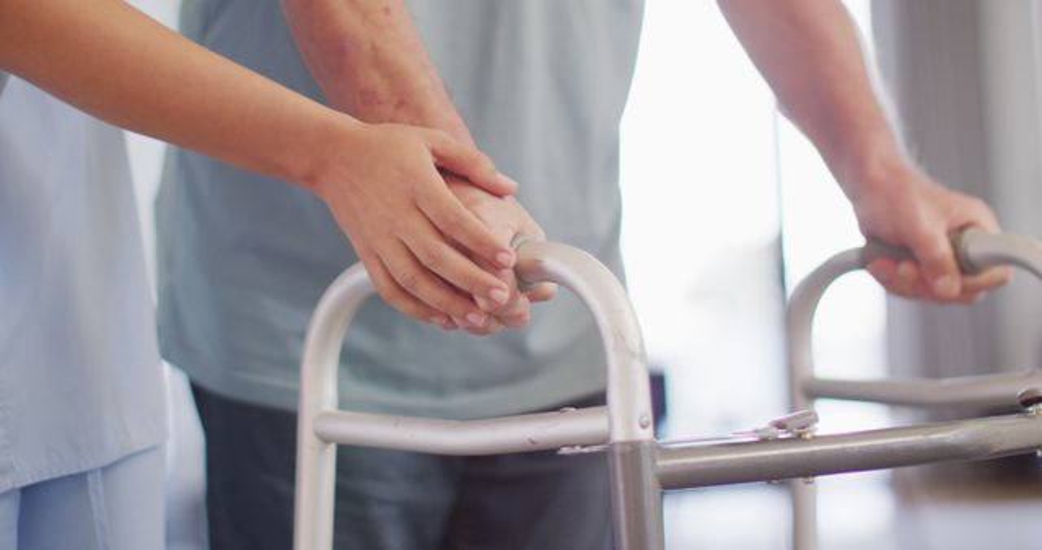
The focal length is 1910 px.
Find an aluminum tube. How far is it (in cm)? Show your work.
Location: (464, 433)
Opposite edges: (315, 430), (604, 430)
Size in pixels = 604 − 315 = 289 px
Real size ≈ 25.0 cm
Depth = focal length × real size / size in pixels = 1910 × 25.0 / 289 = 165.2 cm
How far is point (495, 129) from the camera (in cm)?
216.1
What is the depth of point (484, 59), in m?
2.17
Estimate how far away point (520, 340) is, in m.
2.16
